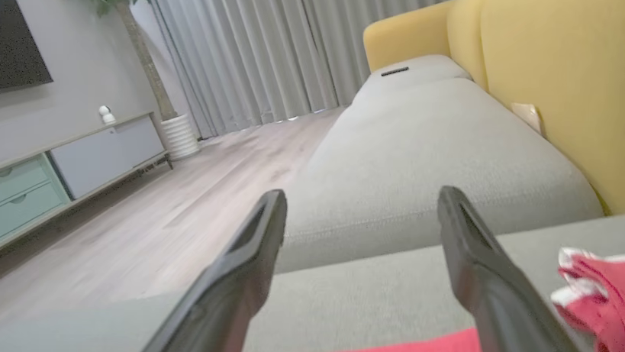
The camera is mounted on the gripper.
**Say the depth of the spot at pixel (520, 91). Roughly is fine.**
roughly 0.9 meters

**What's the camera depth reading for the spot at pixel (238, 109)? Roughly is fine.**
roughly 4.2 meters

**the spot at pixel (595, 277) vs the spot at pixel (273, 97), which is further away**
the spot at pixel (273, 97)

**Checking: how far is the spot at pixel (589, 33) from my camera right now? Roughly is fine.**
roughly 0.5 meters

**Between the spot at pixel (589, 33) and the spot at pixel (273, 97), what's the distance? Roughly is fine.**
roughly 3.7 meters

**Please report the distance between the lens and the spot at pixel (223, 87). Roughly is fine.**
roughly 4.1 meters

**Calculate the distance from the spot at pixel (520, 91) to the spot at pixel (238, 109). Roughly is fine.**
roughly 3.5 meters

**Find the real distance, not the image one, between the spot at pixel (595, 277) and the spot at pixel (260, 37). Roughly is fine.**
roughly 4.0 meters

